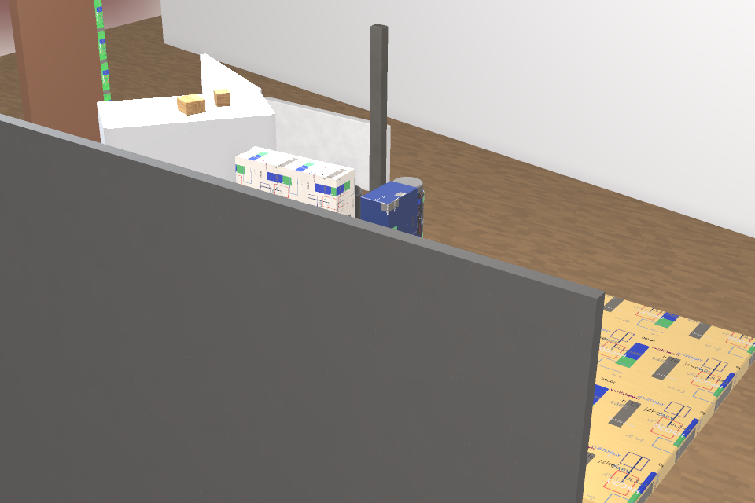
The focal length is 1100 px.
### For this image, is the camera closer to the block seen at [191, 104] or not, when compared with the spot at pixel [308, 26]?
Yes

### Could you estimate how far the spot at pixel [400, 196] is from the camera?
1.98m

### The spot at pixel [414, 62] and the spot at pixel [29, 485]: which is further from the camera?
The spot at pixel [414, 62]

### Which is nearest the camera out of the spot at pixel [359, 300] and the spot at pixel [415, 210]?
The spot at pixel [359, 300]

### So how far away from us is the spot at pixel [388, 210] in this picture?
1.95m

